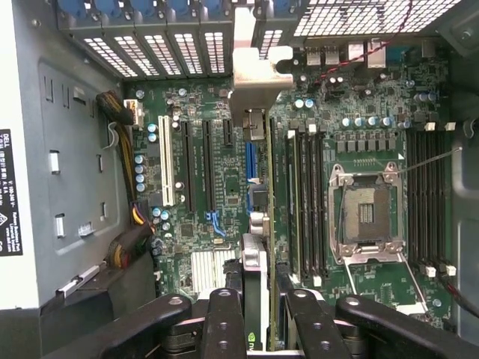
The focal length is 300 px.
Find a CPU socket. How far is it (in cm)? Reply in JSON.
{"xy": [367, 212], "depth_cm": 29.8}
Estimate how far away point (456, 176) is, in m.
0.30
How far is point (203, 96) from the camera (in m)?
0.29
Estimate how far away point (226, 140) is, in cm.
28.8
